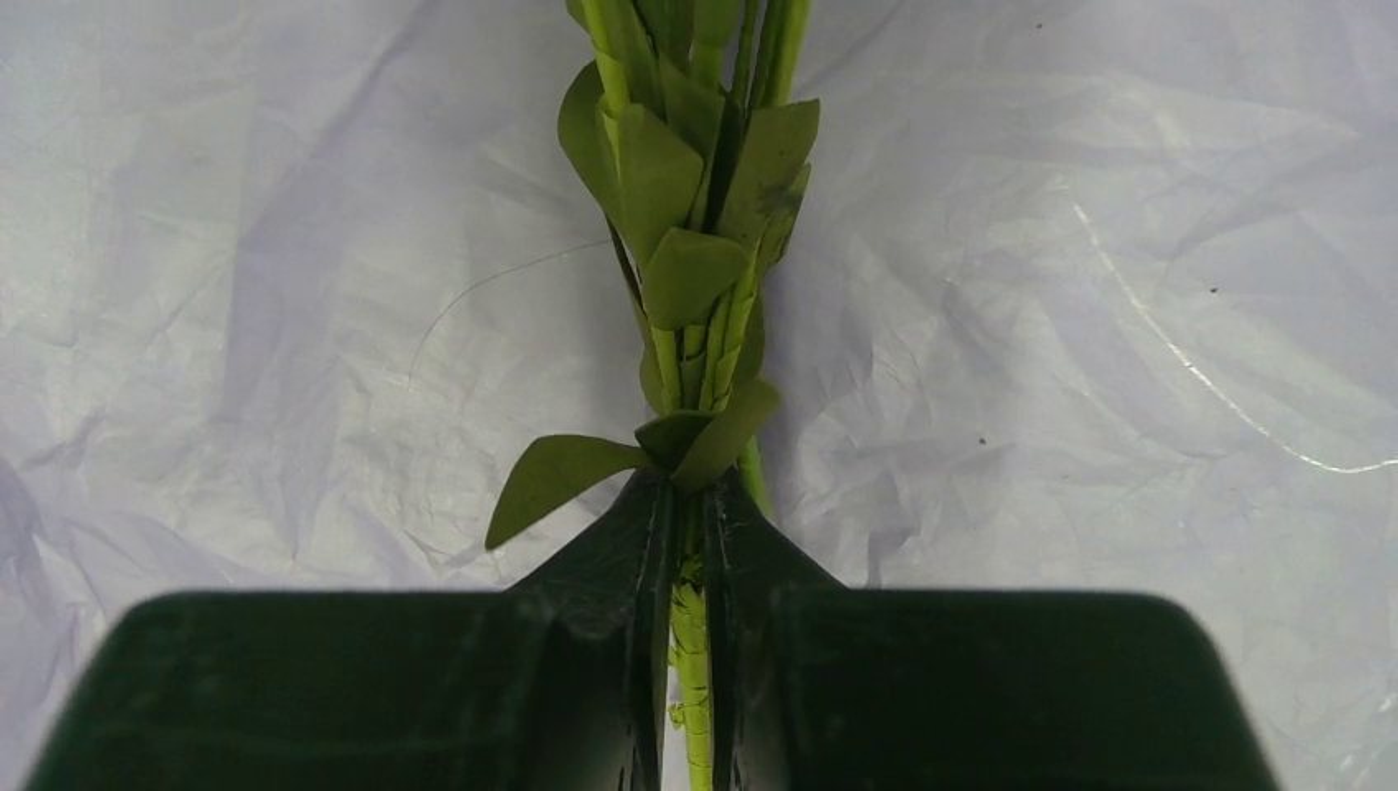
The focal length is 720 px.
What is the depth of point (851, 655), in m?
0.03
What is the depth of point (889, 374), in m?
0.14
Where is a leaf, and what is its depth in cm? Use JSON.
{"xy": [566, 462], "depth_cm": 11.7}
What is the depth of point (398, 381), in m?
0.15
